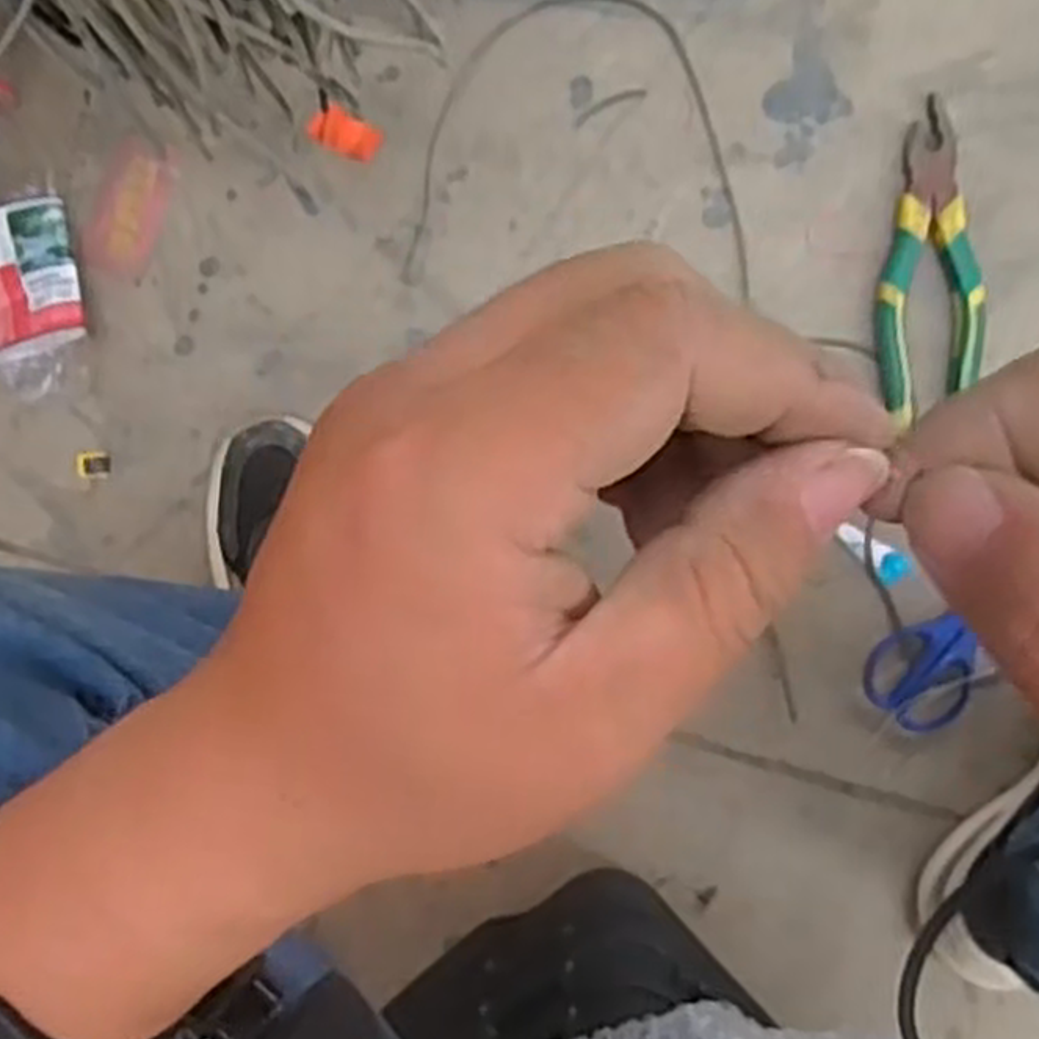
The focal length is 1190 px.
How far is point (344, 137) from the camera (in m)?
0.757
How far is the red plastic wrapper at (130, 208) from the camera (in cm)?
78.8
